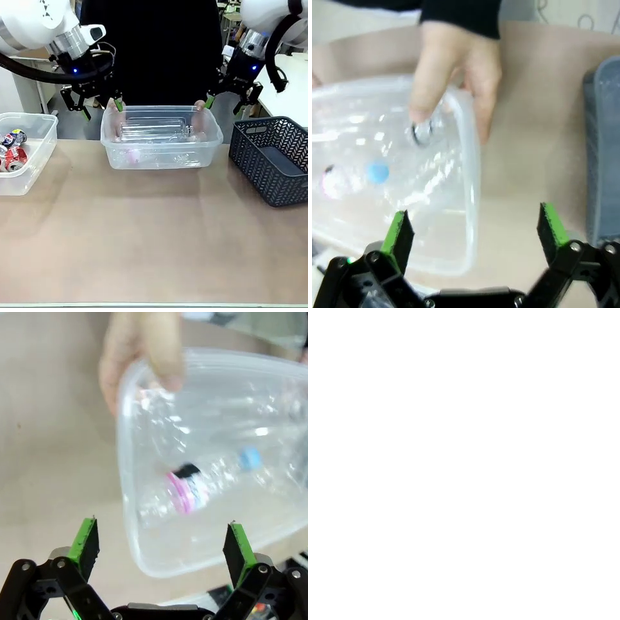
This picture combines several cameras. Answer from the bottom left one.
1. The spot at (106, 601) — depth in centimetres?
Depth: 44.0 centimetres.
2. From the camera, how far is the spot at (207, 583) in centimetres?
The spot at (207, 583) sits about 52.2 centimetres away.
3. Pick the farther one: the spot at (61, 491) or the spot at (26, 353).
The spot at (61, 491) is more distant.
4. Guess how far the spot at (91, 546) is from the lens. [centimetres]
The camera is 12.2 centimetres from the spot at (91, 546).
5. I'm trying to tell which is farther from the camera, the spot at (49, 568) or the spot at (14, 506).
The spot at (14, 506) is further away.
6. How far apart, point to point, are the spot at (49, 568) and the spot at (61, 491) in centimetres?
That's roughly 26.9 centimetres.
